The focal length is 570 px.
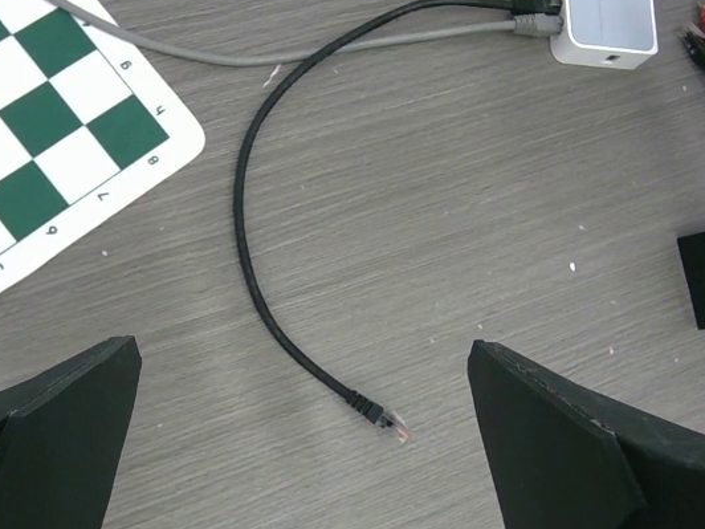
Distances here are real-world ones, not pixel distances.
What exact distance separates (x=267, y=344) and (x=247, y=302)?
2.8 cm

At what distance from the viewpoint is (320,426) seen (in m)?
0.34

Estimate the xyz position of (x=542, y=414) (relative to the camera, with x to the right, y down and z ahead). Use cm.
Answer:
(3.4, 2.7, 10.5)

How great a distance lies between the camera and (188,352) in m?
0.34

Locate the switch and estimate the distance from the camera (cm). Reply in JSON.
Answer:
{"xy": [608, 12], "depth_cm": 41.8}

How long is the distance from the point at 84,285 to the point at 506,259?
10.64 inches

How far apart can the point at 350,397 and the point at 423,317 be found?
7.0 centimetres

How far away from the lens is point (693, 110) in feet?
1.47

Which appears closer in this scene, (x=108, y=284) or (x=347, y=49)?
(x=108, y=284)

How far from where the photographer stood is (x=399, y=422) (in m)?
0.36

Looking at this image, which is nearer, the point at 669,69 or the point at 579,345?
the point at 579,345

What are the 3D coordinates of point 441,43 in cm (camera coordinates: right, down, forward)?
(6.2, -15.6, 41.1)

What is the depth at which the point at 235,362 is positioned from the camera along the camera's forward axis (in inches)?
13.41

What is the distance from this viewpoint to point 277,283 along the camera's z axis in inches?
13.97

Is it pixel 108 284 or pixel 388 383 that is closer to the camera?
pixel 108 284

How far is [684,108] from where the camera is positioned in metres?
0.45

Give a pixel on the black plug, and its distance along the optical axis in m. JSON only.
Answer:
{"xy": [536, 4], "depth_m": 0.417}

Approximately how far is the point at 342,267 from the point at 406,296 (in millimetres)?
45

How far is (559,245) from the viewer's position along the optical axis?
0.40m
